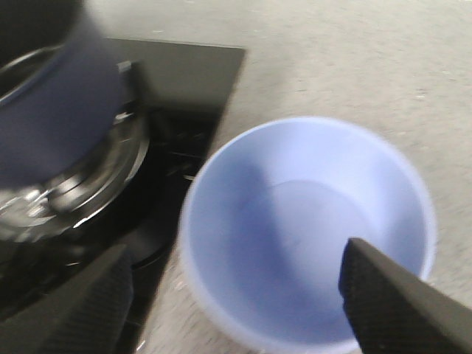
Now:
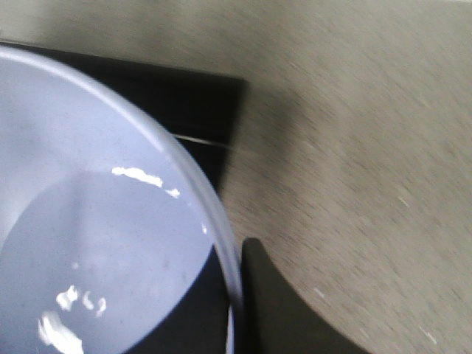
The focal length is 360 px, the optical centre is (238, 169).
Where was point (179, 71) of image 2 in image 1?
[176, 45]
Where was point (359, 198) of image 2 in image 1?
hidden
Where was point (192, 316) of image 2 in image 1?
on the gripper
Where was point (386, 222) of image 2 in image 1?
hidden
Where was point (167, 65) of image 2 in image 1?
[165, 42]
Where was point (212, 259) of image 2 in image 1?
on the gripper
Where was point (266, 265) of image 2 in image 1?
on the gripper
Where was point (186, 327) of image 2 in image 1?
on the gripper
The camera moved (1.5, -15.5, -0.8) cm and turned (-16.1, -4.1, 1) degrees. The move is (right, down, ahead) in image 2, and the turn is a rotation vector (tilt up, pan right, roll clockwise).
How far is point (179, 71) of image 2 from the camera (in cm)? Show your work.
Same point in image 1: (176, 45)
Lens distortion: small
Without the rotation = (176, 45) rotated by (16.1, 4.1, -1) degrees = (192, -81)
Disparity in y = -81 - 71 = -152 px
Pixels from centre = -81 - 169 = -250 px
Depth = (focal length × move down - pixels from centre × move ahead) / disparity = (360 × (-15.5) - (-250) × (-0.8)) / (-152) = (-5580 - 200) / (-152) = -5780 / (-152) = 38.0 cm
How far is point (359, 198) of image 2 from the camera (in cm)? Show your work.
Same point in image 1: hidden, so can't triangulate
Estimated depth ≈ 30.7 cm
